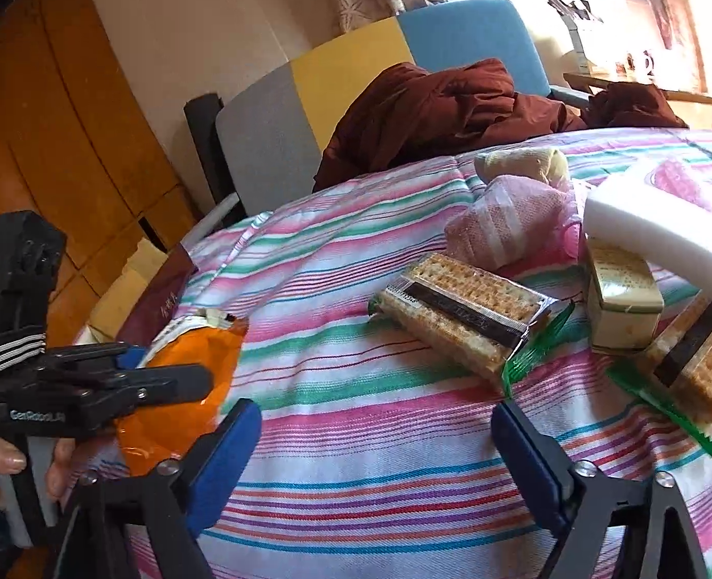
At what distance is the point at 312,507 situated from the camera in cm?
11.1

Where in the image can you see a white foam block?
(670, 238)

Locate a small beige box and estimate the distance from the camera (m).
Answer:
[621, 300], 0.091 m

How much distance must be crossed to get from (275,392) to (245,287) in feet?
0.512

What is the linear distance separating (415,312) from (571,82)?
1256 mm

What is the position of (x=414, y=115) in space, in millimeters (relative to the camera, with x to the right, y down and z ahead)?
(69, -219, 348)

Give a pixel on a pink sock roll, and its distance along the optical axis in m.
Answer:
(505, 224), 0.171 m

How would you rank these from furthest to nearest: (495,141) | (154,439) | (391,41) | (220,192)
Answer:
(220,192) → (391,41) → (495,141) → (154,439)

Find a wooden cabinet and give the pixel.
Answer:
(42, 131)

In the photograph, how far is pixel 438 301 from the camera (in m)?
0.159

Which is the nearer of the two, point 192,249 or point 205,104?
point 192,249

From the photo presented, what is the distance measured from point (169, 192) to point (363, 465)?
1652 millimetres

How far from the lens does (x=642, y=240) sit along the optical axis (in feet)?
0.314

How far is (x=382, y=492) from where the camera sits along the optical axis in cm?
10.7

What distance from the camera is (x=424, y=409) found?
0.132m

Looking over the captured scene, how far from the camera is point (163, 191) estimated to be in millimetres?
1316

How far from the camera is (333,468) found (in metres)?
0.124

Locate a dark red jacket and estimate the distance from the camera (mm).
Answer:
[454, 109], 336 mm

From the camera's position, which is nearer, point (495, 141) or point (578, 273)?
point (578, 273)

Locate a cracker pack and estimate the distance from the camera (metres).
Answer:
(458, 310), 0.147 metres

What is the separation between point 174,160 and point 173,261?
54.17 inches

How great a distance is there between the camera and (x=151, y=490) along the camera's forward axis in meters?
0.057

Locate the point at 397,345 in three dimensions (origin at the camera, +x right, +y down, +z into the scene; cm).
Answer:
(2.3, 3.1, 17.1)
